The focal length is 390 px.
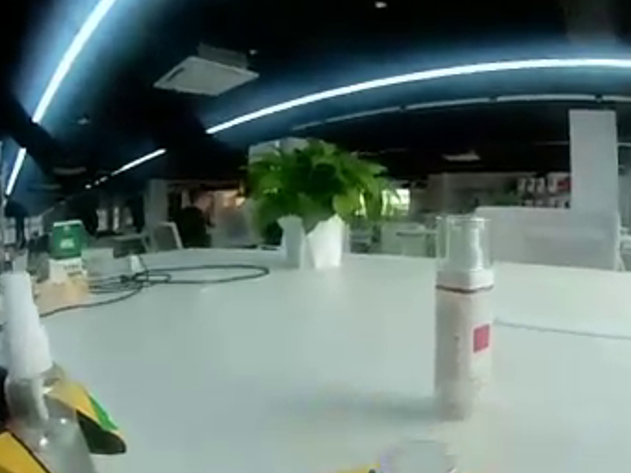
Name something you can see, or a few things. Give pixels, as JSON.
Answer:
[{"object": "small clear cover", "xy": [416, 464]}, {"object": "pump bottle", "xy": [49, 442]}]

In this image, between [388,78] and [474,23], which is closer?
[474,23]

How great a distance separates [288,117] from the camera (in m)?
5.141

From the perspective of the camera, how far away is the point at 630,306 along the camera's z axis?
1.377 feet

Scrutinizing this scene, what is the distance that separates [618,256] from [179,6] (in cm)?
342.5

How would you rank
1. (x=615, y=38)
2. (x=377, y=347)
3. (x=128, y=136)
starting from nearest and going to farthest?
(x=377, y=347)
(x=615, y=38)
(x=128, y=136)

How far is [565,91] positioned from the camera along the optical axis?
380.2 centimetres

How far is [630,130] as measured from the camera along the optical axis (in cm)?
397.2

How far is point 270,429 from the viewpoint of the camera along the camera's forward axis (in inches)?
8.52

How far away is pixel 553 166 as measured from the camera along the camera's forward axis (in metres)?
4.567

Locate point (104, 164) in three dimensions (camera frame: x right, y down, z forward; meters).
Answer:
(-3.253, -1.144, 5.285)

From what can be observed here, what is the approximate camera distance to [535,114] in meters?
4.476

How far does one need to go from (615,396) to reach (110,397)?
373 mm

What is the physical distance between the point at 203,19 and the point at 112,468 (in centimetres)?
357.7

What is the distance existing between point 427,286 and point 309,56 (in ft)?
11.717

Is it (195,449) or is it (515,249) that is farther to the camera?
(515,249)

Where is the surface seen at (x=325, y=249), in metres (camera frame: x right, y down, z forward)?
(0.025, 0.031, 0.947)

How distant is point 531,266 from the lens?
91.2 cm
